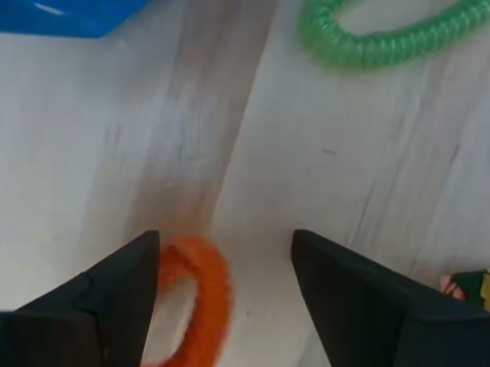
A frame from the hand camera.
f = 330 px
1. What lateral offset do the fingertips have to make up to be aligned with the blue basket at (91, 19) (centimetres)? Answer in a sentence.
The sideways correction needed to align the end effector with the blue basket at (91, 19) is 4.1 cm left.
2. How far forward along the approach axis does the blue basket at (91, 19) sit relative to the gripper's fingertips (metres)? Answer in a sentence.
The approach-axis offset between the TCP and the blue basket at (91, 19) is 0.007 m.
